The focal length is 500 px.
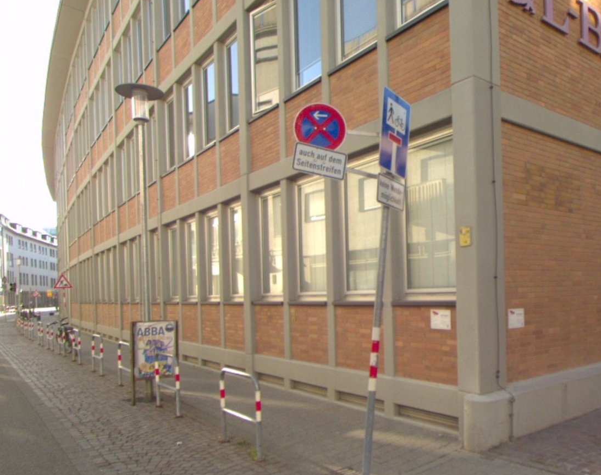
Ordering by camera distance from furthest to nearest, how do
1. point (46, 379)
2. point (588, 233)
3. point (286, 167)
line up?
point (46, 379)
point (588, 233)
point (286, 167)

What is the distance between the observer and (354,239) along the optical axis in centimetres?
687

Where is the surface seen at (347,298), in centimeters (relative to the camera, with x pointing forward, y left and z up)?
(693, -70, -86)

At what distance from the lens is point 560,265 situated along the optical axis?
5694 millimetres

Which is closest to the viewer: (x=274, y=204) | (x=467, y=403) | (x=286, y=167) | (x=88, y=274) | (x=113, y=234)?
(x=286, y=167)

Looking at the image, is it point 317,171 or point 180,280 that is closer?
point 317,171

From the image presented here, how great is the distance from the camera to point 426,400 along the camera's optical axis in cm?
523

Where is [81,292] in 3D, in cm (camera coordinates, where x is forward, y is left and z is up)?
(2691, 1042, -289)

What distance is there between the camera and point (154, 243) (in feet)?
48.5

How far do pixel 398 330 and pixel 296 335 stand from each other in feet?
7.97

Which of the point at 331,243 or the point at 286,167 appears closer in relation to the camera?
the point at 286,167

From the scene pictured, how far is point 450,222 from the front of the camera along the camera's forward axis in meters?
5.36

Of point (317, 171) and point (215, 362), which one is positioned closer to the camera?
point (317, 171)

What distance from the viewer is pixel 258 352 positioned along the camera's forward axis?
8.83 meters

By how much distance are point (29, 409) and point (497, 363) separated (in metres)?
7.36

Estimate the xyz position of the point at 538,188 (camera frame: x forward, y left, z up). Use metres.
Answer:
(5.56, -2.80, 0.59)

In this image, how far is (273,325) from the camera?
838 cm

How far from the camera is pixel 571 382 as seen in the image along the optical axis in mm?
5579

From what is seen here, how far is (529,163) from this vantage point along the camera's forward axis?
550cm

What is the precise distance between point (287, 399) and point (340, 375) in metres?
1.48

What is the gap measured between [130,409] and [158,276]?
7189 millimetres

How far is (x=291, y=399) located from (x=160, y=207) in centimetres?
745

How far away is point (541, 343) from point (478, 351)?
124 centimetres
